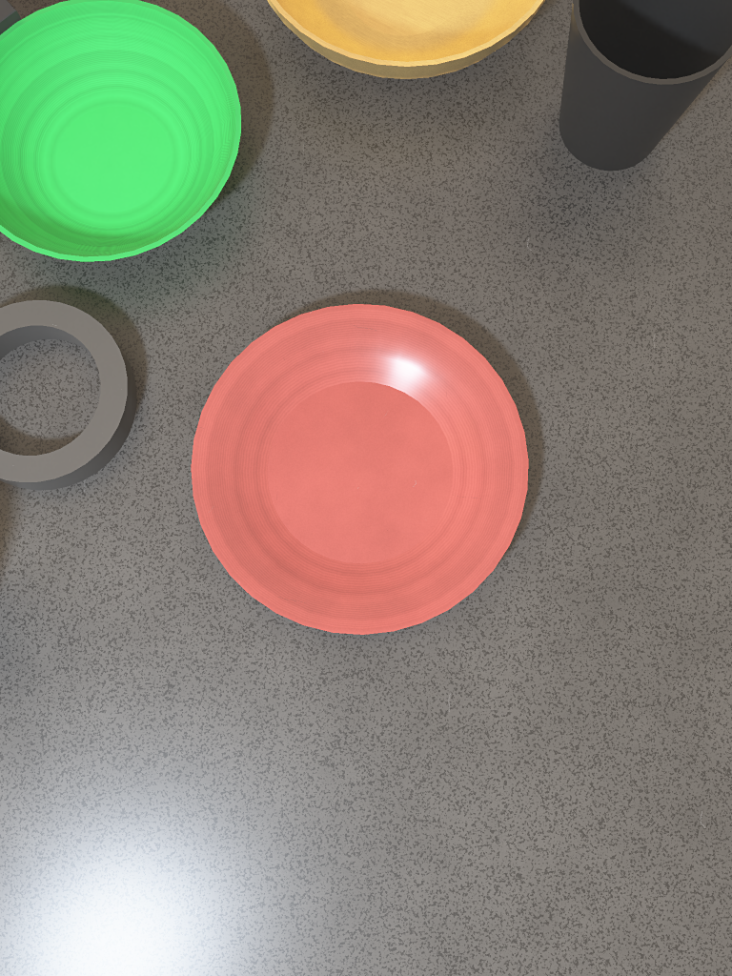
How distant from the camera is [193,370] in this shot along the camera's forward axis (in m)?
0.606

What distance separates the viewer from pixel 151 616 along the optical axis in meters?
0.580

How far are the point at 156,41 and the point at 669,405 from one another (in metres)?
0.374

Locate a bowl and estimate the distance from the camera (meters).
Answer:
(111,129), 0.630 meters

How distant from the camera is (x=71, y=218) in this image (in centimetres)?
61.8

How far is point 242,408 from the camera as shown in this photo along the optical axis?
586mm

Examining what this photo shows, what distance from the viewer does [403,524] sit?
584 mm

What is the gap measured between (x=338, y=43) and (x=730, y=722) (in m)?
0.461

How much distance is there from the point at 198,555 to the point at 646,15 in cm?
39.7

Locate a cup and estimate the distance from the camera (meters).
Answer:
(645, 44), 0.601 meters

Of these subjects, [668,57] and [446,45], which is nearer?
[668,57]

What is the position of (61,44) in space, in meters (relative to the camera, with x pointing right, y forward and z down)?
(-0.183, 0.617, -0.266)

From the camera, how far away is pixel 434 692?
22.49 inches

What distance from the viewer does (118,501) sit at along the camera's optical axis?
59.2cm

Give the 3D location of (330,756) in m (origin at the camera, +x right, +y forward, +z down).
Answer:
(-0.020, 0.565, 0.147)

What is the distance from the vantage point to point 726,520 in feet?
1.929

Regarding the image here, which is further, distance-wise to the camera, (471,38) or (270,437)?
(471,38)

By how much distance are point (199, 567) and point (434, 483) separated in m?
0.142
